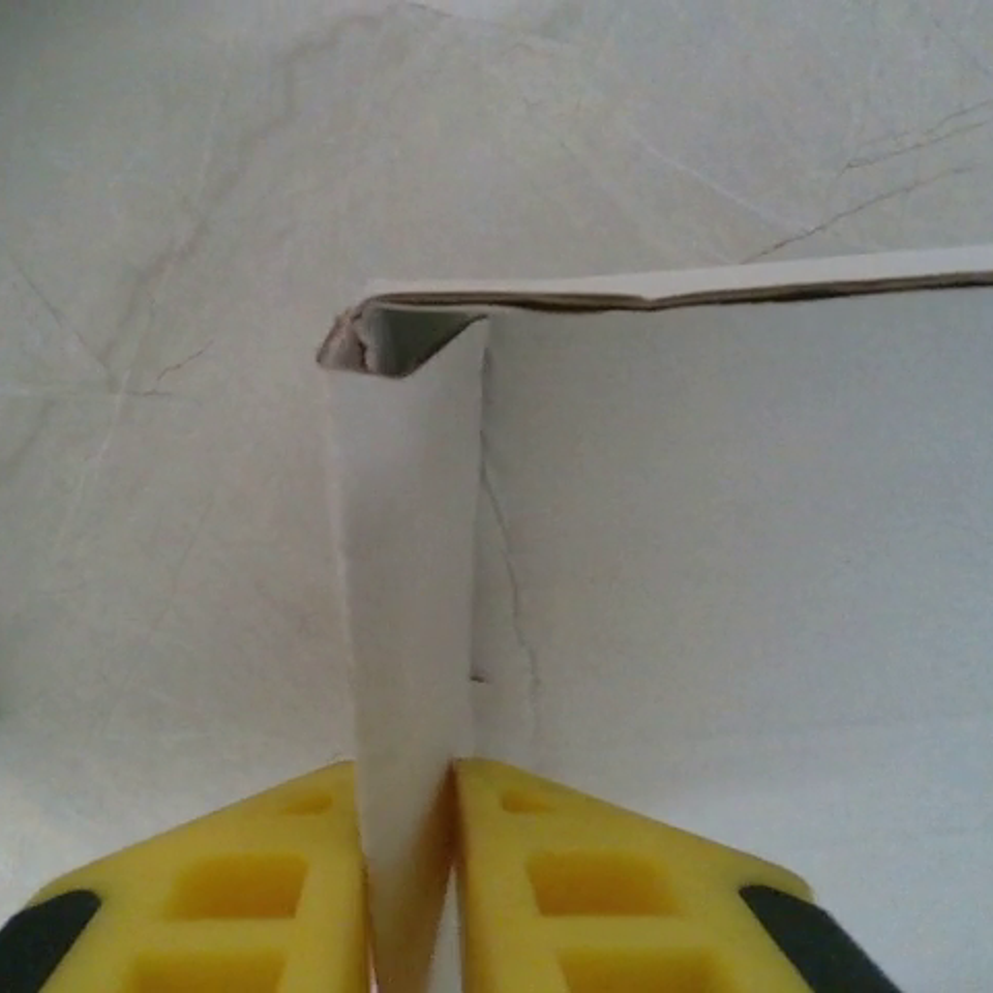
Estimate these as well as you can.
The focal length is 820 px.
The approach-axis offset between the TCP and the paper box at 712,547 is 4.2 cm.
